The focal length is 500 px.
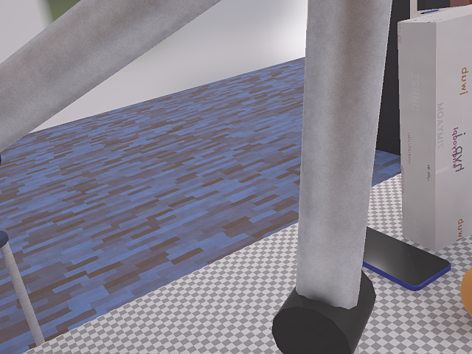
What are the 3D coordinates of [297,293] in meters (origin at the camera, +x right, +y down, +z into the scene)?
(0.048, 0.091, 0.387)

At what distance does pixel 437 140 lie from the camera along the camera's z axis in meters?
0.583

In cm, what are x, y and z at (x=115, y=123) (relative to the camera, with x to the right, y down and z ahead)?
(-108.1, -47.9, 444.0)

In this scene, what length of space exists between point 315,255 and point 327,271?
0.048 feet

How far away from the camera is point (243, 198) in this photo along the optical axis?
2.560 meters

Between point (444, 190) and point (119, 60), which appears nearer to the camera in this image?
point (119, 60)

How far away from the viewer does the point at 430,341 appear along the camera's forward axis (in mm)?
498

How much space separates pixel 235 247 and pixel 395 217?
142.1 centimetres

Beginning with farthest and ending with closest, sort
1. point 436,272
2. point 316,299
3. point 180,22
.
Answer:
point 436,272
point 316,299
point 180,22

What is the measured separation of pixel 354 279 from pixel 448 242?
34.0 centimetres

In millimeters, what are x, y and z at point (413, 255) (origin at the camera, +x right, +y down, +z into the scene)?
(224, 99, 627)

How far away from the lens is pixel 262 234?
218.4 centimetres

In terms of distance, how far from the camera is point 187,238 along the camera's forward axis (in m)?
2.255

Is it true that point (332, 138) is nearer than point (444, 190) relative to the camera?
Yes

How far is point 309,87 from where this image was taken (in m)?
0.310

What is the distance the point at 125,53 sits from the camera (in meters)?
0.315

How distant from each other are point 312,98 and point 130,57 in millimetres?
120

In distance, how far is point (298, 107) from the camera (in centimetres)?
402.7

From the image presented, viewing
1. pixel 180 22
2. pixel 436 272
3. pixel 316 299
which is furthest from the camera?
pixel 436 272

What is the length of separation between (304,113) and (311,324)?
0.515 ft

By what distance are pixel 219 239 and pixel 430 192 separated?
5.385ft

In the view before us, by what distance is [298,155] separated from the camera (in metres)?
3.022
